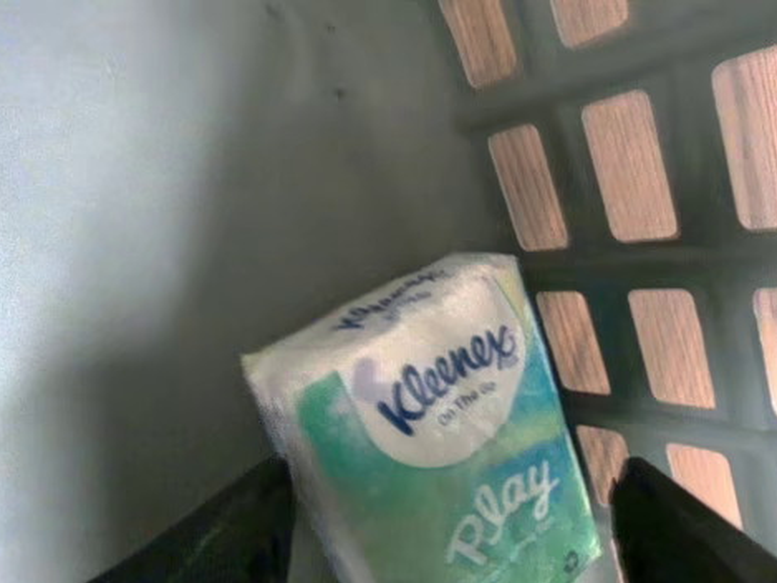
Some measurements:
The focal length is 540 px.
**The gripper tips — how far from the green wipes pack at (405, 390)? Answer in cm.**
Close to 2.1 centimetres.

